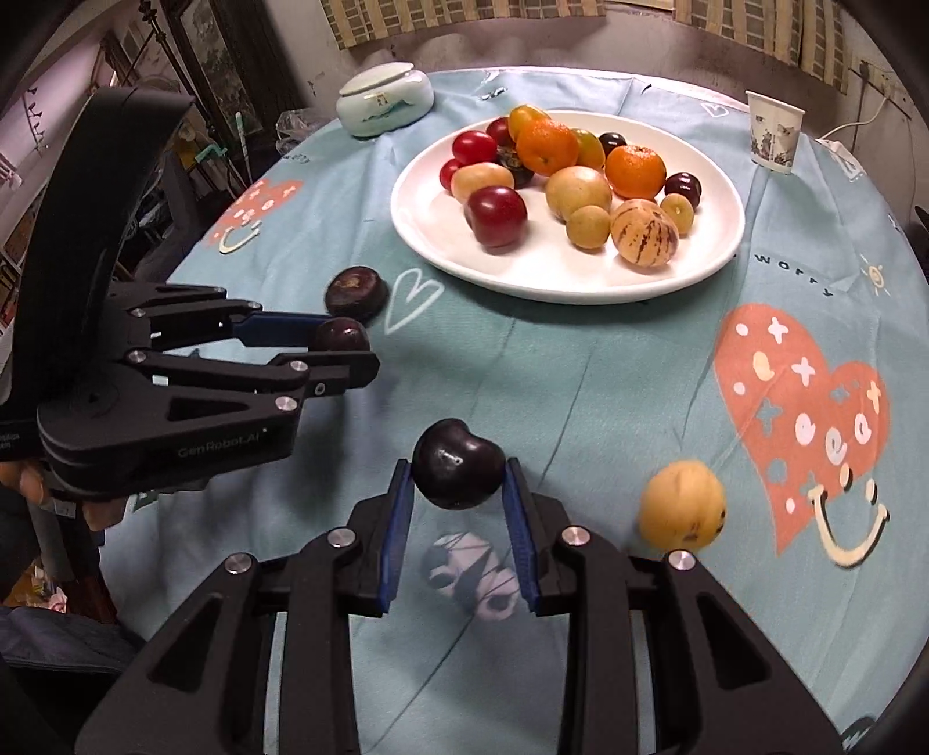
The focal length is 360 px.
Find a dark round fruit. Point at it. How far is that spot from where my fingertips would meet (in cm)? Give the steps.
Where the fingertips would meet: pixel (462, 477), depth ≈ 12.9 cm
Dark round fruit: pixel (459, 467), depth ≈ 11.1 cm
Ahead = object depth - fingertip depth = 11.1 - 12.9 = -1.8 cm
Right of the fingertips ≈ -0.1 cm
Down from the fingertips ≈ -0.9 cm
Total distance = sqrt(ahead^2 + right^2 + down^2) = sqrt((-1.8)^2 + (-0.1)^2 + (-0.9)^2) = 2.0 cm
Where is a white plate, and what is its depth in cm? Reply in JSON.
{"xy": [546, 268], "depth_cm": 20.1}
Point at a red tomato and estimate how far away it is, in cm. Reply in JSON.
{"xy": [472, 148], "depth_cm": 21.6}
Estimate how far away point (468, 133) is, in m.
0.216
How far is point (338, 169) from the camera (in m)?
0.353
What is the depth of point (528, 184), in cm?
25.0
